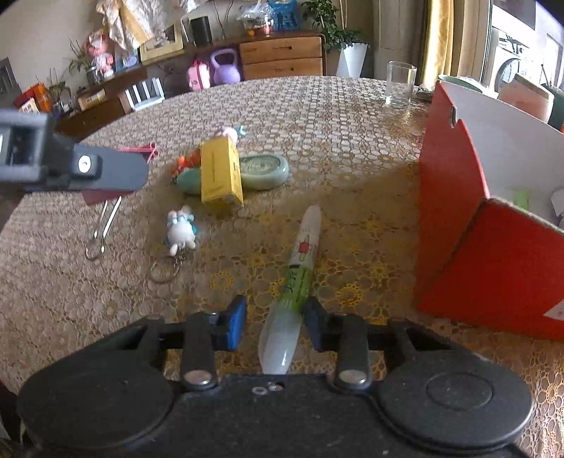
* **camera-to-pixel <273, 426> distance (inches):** 1.6
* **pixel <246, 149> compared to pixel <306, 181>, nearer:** pixel <306, 181>
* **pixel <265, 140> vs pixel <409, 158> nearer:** pixel <409, 158>
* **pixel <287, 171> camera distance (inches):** 10.4
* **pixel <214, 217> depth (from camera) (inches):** 9.7
